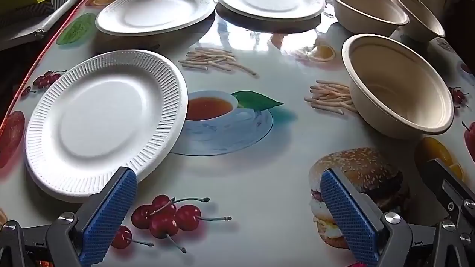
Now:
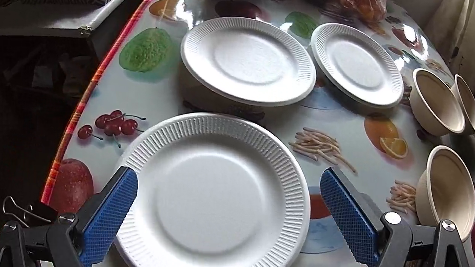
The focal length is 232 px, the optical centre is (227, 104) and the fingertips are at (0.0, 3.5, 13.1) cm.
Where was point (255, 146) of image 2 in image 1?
[142, 65]
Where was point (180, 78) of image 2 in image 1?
[96, 39]
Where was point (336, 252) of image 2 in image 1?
[230, 156]
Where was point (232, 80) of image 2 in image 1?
[134, 28]
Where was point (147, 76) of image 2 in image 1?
[73, 45]
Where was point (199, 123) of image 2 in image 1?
[100, 60]
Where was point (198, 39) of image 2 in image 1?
[112, 9]
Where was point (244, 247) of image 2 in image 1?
[124, 147]
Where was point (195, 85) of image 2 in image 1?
[106, 40]
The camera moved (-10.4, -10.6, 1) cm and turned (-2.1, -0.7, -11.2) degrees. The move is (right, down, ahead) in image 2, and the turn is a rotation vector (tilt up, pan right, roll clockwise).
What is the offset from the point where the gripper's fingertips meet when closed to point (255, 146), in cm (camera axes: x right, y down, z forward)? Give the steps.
Match in image 1: (142, 65)
Lens distortion: small
With the camera's turn undone = (142, 65) rotated by (2.1, 0.7, 11.2) degrees = (155, 41)
Parallax in y = 41 - 146 = -105 px
Pixels from centre = 41 - 104 = -63 px
Depth = (focal length * move down - pixels from centre * move ahead) / parallax = (232 * (-10.6) - (-63) * 1) / (-105) = (-2459.2 - (-63)) / (-105) = -2396.2 / (-105) = 22.8 cm
Right of the camera = (x - centre x) * depth / focal length = (255 - 227) * 22.8 / 232 = 2.8 cm
Down from the camera = (y - centre y) * depth / focal length = (146 - 104) * 22.8 / 232 = 4.1 cm
From the fingertips = (right, down, depth) - fingertips = (2.8, 4.1, 22.8) - (0.0, 3.5, 13.1) = (2.8, 0.6, 9.7) cm
Between the fingers? no
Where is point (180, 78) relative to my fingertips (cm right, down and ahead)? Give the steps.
Match in image 1: (96, 39)
Lens distortion: too large to triangulate
Estimated depth: about 27.2 cm
Right of the camera = (x - centre x) * depth / focal length = (180 - 227) * 27.2 / 232 = -5.5 cm
Down from the camera = (y - centre y) * depth / focal length = (78 - 104) * 27.2 / 232 = -3.0 cm
From the fingertips = (right, down, depth) - fingertips = (-5.5, -3.0, 27.2) - (0.0, 3.5, 13.1) = (-5.5, -6.5, 14.1) cm
Between the fingers? no
